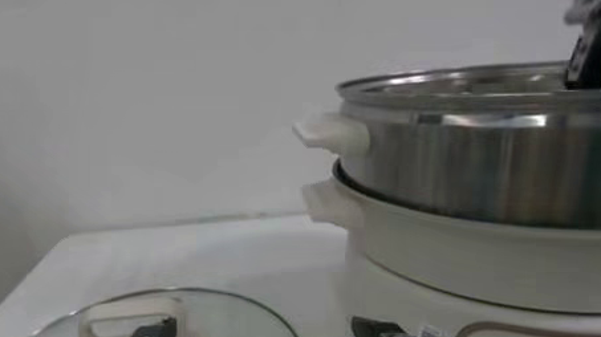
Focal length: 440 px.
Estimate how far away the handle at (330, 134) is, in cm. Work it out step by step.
True size ≈ 5.3 cm
Edge pixels: (296, 134), (369, 134)
Size in the image = 369 − 296 = 73 px
Depth = focal length × true size ÷ size in the image = 440 × 5.3 ÷ 73 = 31.9 cm
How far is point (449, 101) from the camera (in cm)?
24.8
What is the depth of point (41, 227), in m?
0.723
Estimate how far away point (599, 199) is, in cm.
22.8
